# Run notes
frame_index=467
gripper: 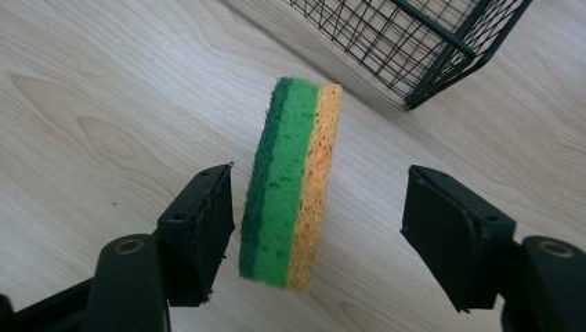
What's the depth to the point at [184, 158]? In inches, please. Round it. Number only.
8
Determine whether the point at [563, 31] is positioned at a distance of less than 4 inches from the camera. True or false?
false
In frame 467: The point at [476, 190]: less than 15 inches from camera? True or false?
true
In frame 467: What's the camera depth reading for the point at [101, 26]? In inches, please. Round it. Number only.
8
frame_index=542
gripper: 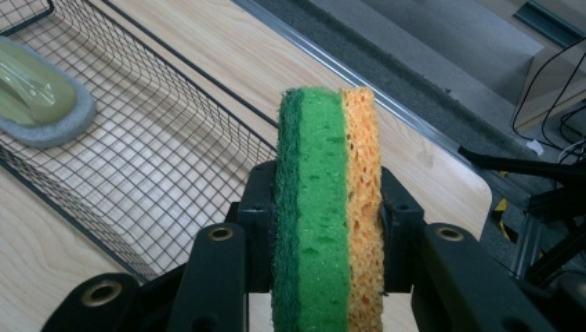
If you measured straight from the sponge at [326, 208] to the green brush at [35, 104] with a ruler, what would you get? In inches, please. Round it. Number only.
12
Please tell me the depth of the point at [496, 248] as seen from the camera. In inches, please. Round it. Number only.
45
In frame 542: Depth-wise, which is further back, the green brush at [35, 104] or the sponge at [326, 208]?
green brush
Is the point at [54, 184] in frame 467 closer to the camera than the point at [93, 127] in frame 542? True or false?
true
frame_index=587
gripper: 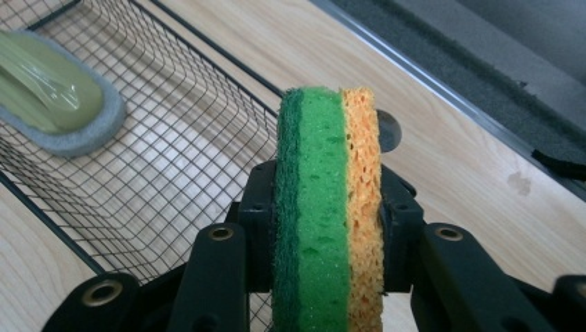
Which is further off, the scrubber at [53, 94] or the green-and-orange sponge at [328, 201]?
scrubber
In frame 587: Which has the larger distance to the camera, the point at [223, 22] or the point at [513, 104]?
point at [513, 104]
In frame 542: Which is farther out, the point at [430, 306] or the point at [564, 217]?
point at [564, 217]
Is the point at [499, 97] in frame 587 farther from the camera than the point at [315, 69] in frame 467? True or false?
true
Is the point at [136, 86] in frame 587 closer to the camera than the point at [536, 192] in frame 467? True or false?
false
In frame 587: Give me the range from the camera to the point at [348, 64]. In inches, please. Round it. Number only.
13
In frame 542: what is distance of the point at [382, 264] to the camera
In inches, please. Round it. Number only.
3
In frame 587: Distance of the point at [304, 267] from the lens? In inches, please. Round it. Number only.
3
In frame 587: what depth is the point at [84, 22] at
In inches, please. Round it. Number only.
12
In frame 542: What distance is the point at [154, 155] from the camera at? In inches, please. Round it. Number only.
12
